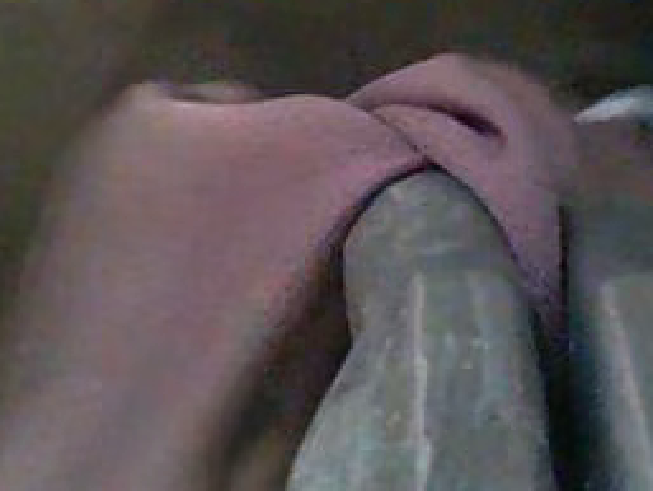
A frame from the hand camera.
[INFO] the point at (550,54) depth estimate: 250 millimetres
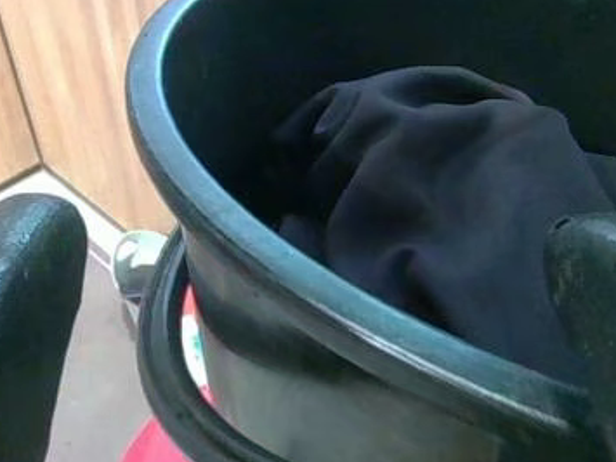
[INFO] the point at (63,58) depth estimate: 1100 millimetres
